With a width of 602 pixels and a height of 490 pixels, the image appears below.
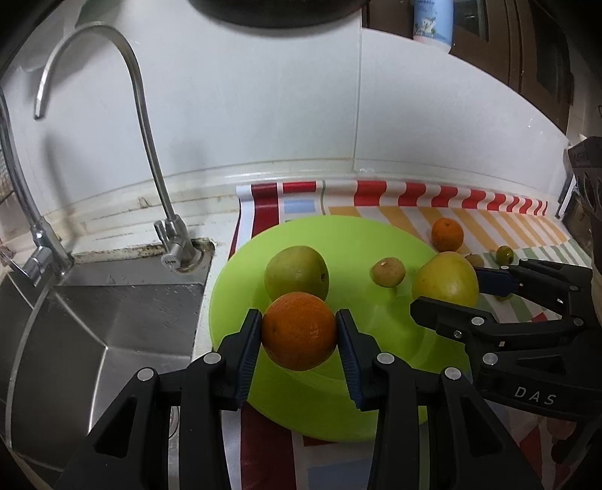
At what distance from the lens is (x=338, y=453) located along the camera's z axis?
0.10 meters

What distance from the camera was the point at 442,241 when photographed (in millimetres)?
227

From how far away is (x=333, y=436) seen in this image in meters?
0.10

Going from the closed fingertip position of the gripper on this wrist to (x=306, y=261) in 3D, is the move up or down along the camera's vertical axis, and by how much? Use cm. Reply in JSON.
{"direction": "up", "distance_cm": 3.1}

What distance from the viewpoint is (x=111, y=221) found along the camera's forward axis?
28.3 cm

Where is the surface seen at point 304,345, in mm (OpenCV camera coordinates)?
(3, 39, 96)

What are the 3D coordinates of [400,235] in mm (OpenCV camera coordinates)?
(110, -22, 232)

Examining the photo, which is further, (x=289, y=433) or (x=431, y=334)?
(x=431, y=334)

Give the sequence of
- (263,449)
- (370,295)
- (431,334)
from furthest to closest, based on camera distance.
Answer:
(370,295), (431,334), (263,449)

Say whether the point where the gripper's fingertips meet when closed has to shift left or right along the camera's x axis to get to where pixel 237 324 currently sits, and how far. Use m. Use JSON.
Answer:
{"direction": "left", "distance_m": 0.043}

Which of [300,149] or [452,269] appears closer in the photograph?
[452,269]

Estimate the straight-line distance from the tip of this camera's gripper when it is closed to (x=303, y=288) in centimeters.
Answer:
2.6

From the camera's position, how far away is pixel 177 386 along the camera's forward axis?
0.216 feet

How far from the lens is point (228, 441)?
0.353ft

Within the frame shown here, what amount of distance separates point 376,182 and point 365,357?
0.843 ft

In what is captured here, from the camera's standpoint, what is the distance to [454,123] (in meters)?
0.24

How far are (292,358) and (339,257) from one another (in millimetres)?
143

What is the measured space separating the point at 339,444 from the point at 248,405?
6.5 centimetres

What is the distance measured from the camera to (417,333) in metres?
0.16

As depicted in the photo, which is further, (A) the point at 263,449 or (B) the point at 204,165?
(B) the point at 204,165

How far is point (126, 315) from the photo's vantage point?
0.20 metres

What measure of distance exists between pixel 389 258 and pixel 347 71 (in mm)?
220

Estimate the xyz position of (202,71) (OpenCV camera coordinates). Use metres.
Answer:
(-0.111, -0.213, 0.186)

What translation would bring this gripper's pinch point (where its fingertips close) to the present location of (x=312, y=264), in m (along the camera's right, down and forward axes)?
(0.010, -0.029, 0.029)

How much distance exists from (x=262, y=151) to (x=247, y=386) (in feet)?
0.87

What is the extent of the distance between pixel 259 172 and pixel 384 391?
280 mm

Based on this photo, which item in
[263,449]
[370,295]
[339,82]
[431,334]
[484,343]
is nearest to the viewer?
[484,343]
